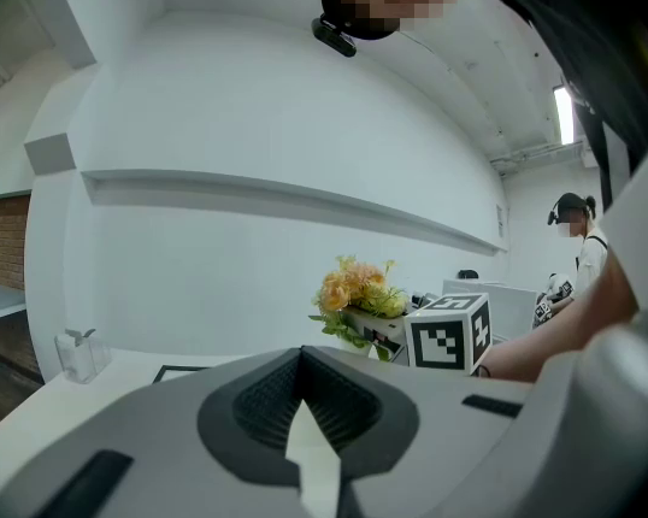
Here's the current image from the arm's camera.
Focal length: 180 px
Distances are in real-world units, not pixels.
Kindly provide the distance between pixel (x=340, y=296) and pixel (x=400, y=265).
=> Approximately 1.313 m
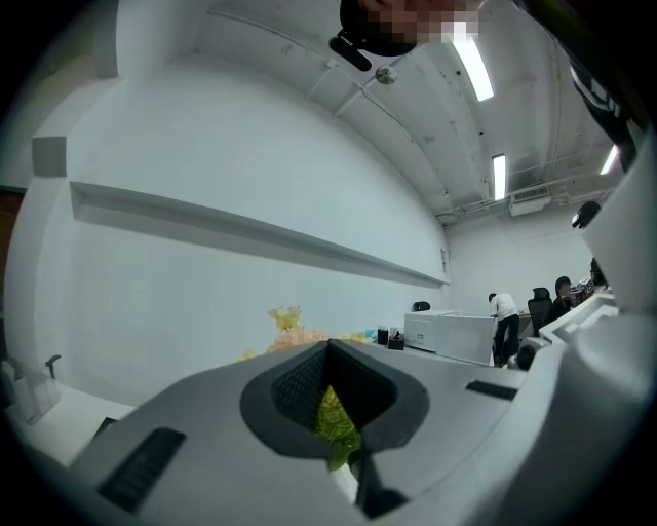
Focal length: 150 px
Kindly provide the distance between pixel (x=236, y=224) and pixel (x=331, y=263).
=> Approximately 0.679 m
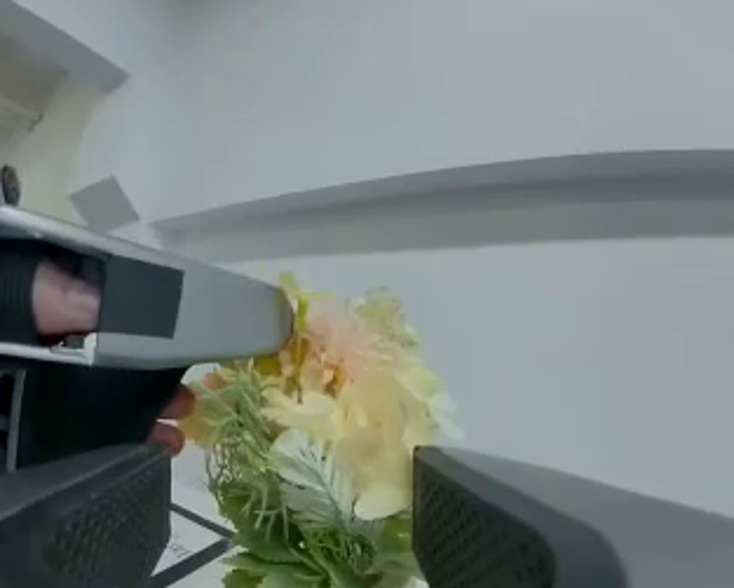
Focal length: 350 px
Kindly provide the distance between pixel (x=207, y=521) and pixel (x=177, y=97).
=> Approximately 1.524 m
